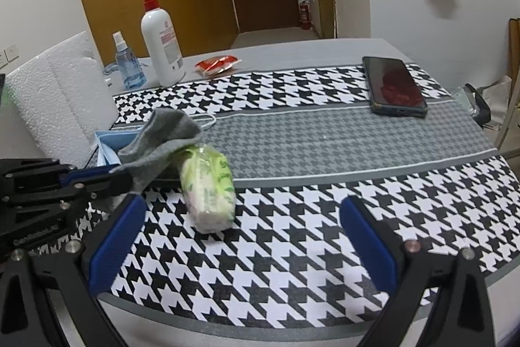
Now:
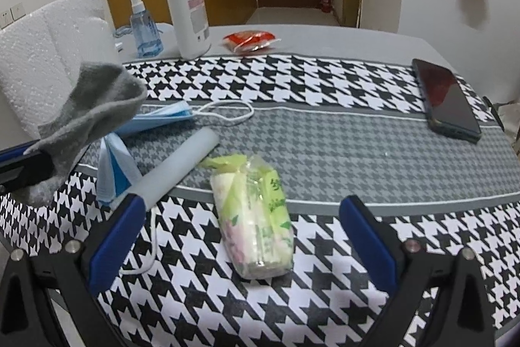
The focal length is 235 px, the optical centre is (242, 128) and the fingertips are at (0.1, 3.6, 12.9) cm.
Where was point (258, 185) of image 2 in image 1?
[209, 164]
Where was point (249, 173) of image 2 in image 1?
[202, 156]
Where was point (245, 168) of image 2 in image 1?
[199, 153]
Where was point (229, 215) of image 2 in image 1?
[187, 185]
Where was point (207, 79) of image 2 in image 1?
[181, 101]
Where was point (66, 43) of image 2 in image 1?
[66, 79]
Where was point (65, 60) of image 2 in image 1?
[66, 92]
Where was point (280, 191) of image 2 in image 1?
[226, 169]
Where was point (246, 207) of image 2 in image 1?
[198, 177]
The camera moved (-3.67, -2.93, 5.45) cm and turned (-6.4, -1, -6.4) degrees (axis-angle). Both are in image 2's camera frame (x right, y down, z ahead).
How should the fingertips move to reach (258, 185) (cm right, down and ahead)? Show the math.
Match in image 1: (209, 164)
Lens distortion: small
With the camera's turn undone = (209, 164) rotated by (6.4, 1, 6.4) degrees = (211, 134)
Shift in y = 134 - 185 = -51 px
Pixels from centre = 134 - 128 = 6 px
Depth = (focal length * move down - pixels from centre * move ahead) / shift = (235 * (-2.93) - 6 * 5.45) / (-51) = (-688.55 - 32.7) / (-51) = -721.25 / (-51) = 14.1 cm
Right of the camera = (x - centre x) * depth / focal length = (258 - 242) * 14.1 / 235 = 1.0 cm
Down from the camera = (y - centre y) * depth / focal length = (185 - 128) * 14.1 / 235 = 3.4 cm
From the fingertips = (right, down, depth) - fingertips = (1.0, 3.4, 14.1) - (0.1, 3.6, 12.9) = (0.9, -0.2, 1.2) cm
Would the fingertips close on that exact spot? maybe
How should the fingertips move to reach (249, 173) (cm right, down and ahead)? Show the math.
Match in image 1: (202, 156)
Lens distortion: small
With the camera's turn undone = (202, 156) rotated by (6.4, 1, 6.4) degrees = (205, 125)
Shift in y = 125 - 173 = -48 px
Pixels from centre = 125 - 128 = -3 px
Depth = (focal length * move down - pixels from centre * move ahead) / shift = (235 * (-2.93) - (-3) * 5.45) / (-48) = (-688.55 - (-16.35)) / (-48) = -672.2 / (-48) = 14.0 cm
Right of the camera = (x - centre x) * depth / focal length = (249 - 242) * 14.0 / 235 = 0.4 cm
Down from the camera = (y - centre y) * depth / focal length = (173 - 128) * 14.0 / 235 = 2.7 cm
From the fingertips = (right, down, depth) - fingertips = (0.4, 2.7, 14.0) - (0.1, 3.6, 12.9) = (0.3, -0.9, 1.1) cm
Would the fingertips close on that exact spot? maybe
